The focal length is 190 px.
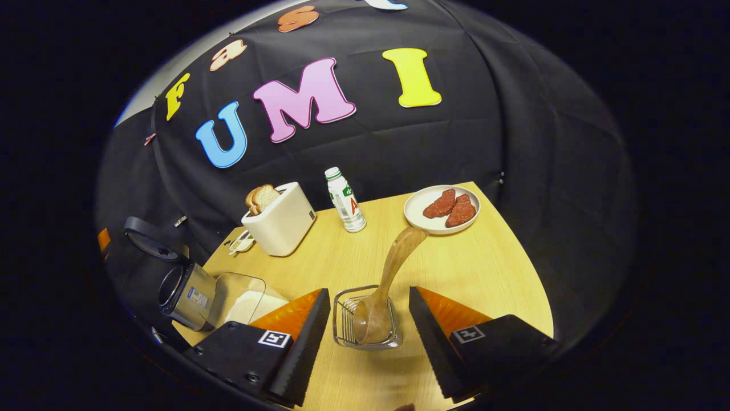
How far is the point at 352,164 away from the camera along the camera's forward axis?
2.209 ft

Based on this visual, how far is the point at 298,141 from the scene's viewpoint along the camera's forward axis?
624mm

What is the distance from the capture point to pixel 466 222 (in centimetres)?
35.6

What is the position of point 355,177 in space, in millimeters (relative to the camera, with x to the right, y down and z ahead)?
(-40, -141, 702)

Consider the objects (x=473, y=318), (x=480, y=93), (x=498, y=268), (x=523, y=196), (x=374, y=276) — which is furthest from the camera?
(x=523, y=196)

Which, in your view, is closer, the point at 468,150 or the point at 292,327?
the point at 292,327

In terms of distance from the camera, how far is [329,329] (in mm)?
252

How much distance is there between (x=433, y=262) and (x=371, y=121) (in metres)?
0.536

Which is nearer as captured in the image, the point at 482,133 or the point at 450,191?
the point at 450,191

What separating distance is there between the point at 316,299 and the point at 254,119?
781 millimetres

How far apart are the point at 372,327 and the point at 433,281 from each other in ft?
0.540

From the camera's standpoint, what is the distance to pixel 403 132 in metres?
0.592

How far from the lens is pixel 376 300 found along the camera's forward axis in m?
0.192

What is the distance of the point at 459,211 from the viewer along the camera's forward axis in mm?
405

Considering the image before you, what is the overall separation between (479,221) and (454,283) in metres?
0.192

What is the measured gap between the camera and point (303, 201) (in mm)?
584

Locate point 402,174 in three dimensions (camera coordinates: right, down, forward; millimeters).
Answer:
(144, -152, 685)

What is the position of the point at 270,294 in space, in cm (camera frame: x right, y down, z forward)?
(-16.8, 17.1, 26.3)

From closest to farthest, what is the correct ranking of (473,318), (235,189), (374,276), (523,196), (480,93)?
1. (473,318)
2. (374,276)
3. (480,93)
4. (523,196)
5. (235,189)

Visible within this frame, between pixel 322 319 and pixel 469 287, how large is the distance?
26.1cm

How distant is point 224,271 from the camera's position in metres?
0.523

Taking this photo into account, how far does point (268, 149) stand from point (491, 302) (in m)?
0.863

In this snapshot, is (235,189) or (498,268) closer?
(498,268)
